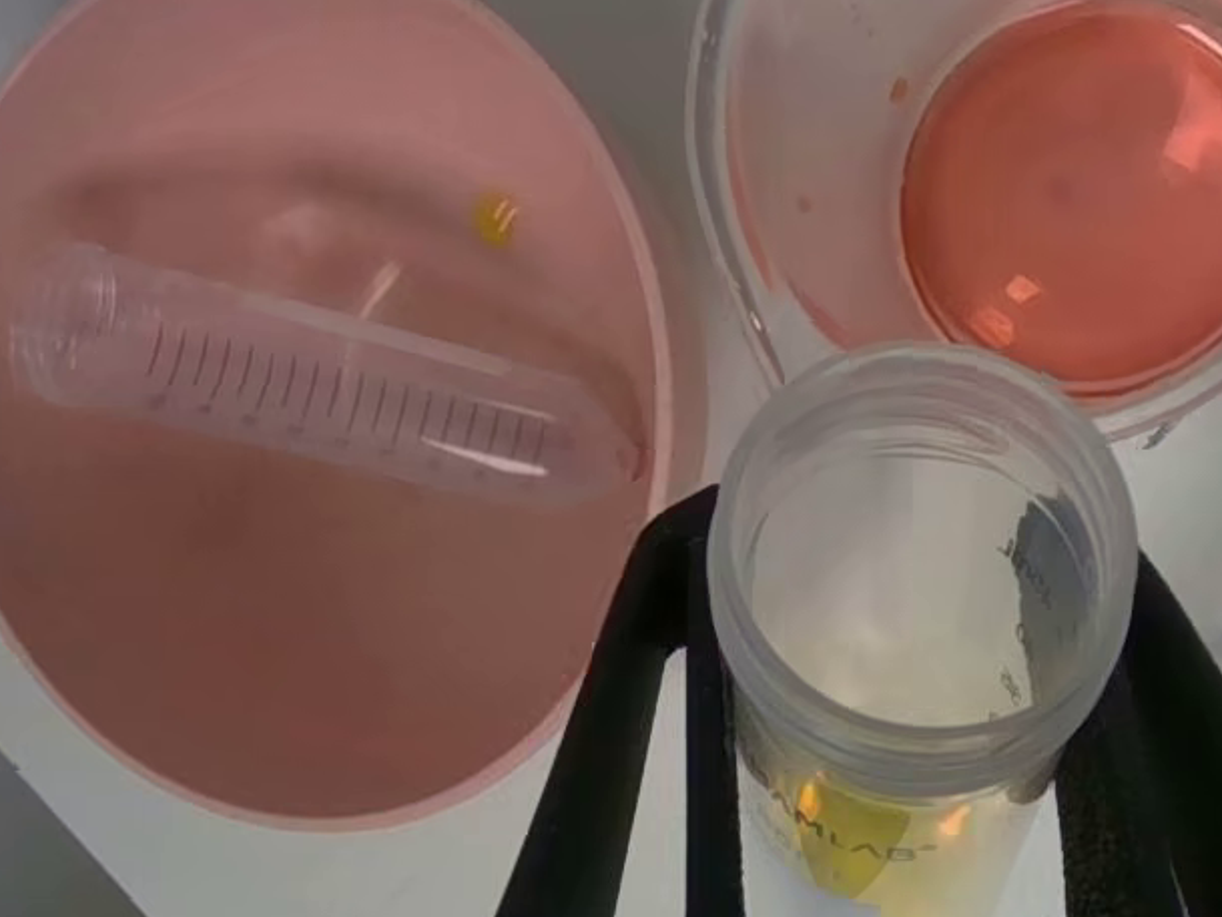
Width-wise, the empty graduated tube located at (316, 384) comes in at 0.029 m.
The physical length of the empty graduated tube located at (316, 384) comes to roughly 0.116 m.
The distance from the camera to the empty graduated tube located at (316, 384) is 0.249 m.
